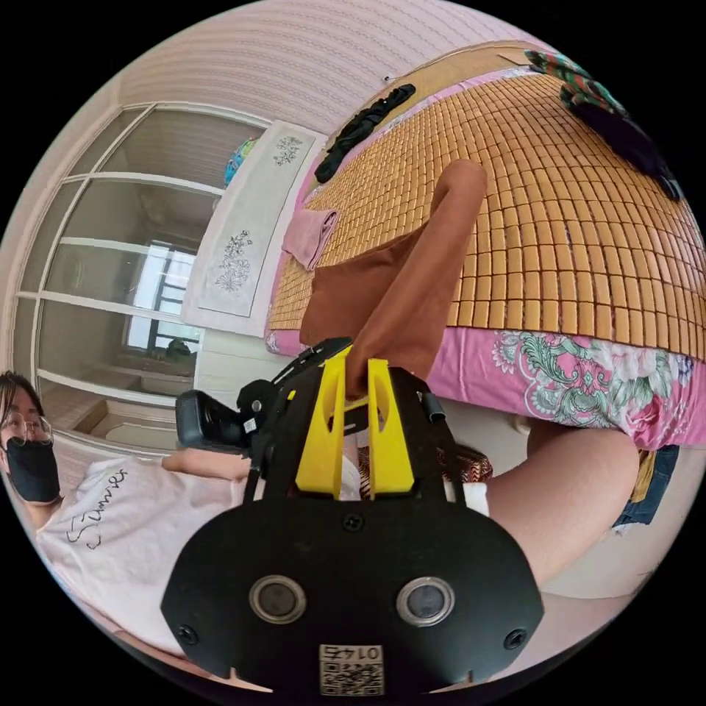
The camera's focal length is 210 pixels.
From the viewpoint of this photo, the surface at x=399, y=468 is 2.5in away.
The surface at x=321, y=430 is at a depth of 2.9in.
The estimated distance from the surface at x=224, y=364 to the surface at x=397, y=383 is 52.0in.
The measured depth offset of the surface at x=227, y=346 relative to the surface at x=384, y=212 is 27.2in.
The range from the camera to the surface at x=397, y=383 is 3.8in.
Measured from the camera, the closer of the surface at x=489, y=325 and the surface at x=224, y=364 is the surface at x=489, y=325.
